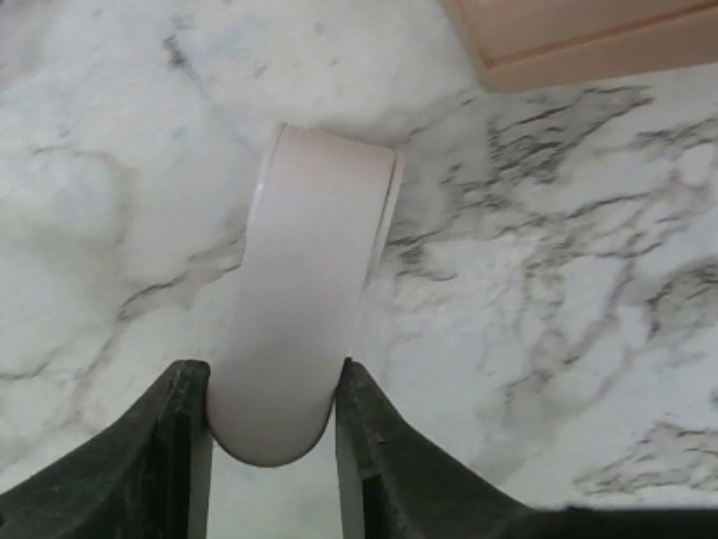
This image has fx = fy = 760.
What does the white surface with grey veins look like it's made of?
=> Marble or a marble-look material
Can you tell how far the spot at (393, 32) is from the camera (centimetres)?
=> 17 cm.
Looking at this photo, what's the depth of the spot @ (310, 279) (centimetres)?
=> 13 cm.
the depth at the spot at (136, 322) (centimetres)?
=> 18 cm.
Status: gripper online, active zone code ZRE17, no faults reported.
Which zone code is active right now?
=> ZRE17
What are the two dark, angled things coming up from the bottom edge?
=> Gripper fingers
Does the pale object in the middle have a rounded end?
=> Yes, its lower end is rounded.
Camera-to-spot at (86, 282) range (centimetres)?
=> 18 cm.
